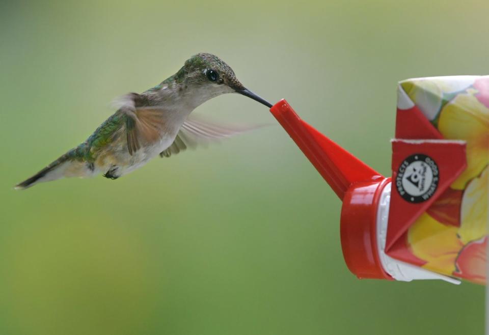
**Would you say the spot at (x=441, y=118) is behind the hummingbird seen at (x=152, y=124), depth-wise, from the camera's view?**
no

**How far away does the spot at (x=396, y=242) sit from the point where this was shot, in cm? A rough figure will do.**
23 cm

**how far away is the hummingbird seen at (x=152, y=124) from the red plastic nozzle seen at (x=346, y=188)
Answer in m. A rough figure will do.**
0.07 m

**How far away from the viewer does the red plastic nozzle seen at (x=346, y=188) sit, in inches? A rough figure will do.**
10 in

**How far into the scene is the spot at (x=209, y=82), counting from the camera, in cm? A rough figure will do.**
29 cm

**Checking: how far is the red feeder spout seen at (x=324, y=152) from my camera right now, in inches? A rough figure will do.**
10 in

